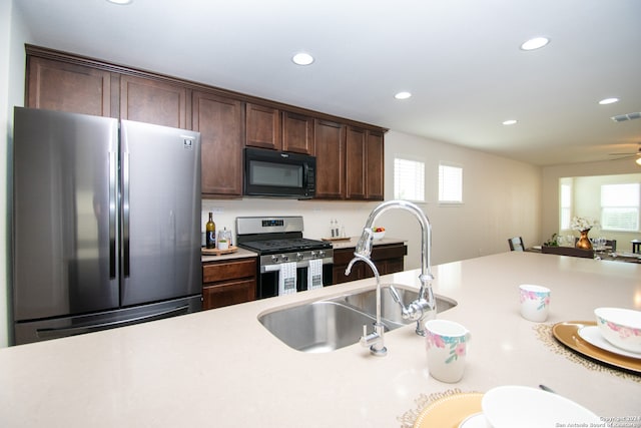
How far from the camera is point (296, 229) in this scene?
3490mm

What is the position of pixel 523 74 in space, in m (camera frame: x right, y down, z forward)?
(1.72, -1.18, 2.46)

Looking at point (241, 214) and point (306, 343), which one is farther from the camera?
point (241, 214)

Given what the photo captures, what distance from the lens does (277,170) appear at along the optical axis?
298cm

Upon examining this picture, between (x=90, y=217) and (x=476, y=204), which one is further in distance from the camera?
(x=476, y=204)

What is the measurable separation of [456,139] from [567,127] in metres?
1.44

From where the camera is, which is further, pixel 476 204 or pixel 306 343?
pixel 476 204

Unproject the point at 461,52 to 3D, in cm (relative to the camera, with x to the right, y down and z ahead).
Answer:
(103, -117, 210)

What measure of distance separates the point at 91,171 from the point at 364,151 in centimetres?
284

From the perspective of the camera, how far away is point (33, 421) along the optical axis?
1.73 feet

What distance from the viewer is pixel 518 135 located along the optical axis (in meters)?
4.55

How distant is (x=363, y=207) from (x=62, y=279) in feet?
10.8

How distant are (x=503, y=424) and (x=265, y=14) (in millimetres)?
2040

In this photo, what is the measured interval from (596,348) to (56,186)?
2.50m

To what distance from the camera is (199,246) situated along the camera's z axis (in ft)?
7.08

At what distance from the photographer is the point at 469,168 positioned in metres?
5.62

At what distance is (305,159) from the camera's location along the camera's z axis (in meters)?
3.16

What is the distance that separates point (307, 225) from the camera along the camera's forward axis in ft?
11.9

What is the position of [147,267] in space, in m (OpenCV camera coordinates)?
(-1.16, 0.36, 1.94)

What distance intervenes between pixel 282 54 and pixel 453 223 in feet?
14.4

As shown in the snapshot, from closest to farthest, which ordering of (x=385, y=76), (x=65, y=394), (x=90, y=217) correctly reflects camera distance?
(x=65, y=394), (x=90, y=217), (x=385, y=76)

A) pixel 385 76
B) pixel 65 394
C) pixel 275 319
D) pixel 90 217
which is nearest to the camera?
pixel 65 394

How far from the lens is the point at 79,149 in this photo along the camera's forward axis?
67.9 inches
